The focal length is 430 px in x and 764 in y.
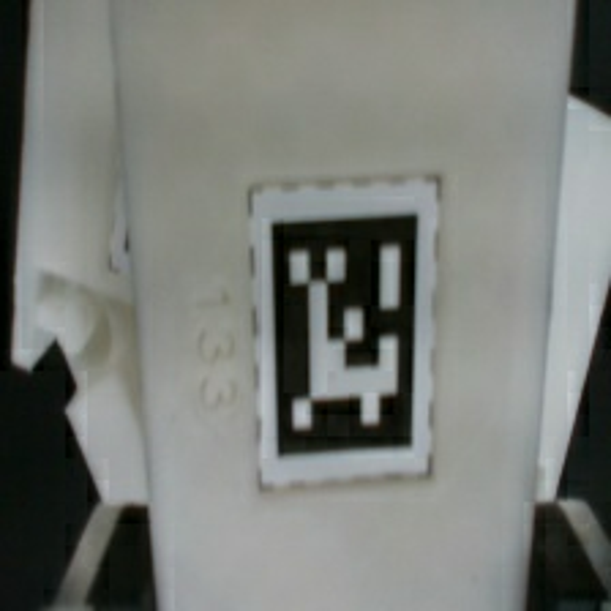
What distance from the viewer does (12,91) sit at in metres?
0.193
